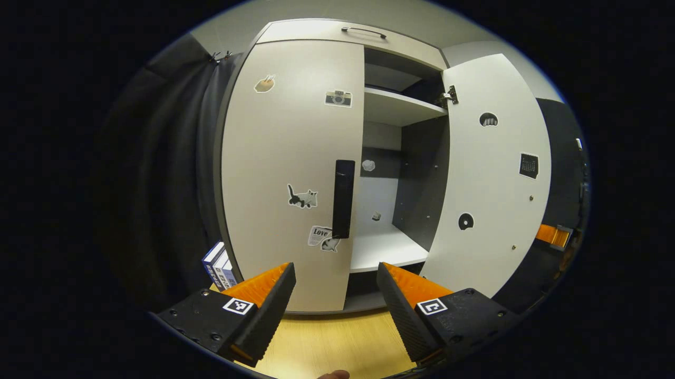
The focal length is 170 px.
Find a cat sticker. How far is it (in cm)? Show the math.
Pixel: (303, 200)
Endpoints: (289, 194), (317, 202)
Apparent size = sqrt((317 - 289)^2 + (202 - 194)^2) = 29 px
Actual size ≈ 5.0 cm
Depth = focal length * actual size / apparent size = 170 * 5.0 / 29 = 29.3 cm
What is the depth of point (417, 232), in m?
0.48
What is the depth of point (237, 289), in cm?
8.1
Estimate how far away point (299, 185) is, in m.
0.28
